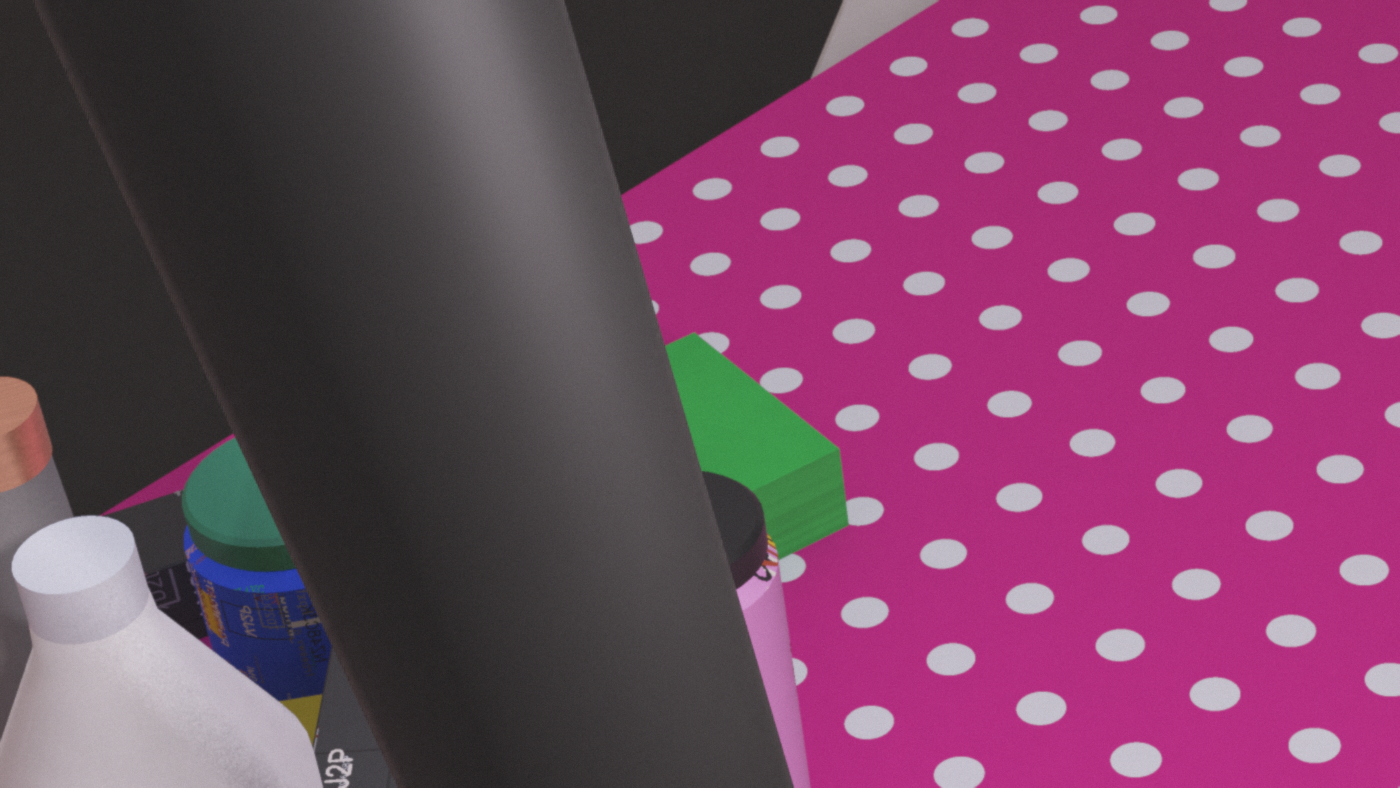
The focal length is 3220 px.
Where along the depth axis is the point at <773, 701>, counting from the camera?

Roughly 1.073 m.

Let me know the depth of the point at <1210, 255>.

Roughly 1.376 m.

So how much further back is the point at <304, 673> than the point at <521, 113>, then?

Roughly 0.705 m.

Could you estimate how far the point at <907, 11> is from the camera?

Roughly 2.454 m.

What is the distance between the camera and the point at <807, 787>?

Roughly 1.114 m.

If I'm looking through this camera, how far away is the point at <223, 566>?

Roughly 1.144 m.

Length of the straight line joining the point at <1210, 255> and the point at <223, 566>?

Roughly 0.467 m.

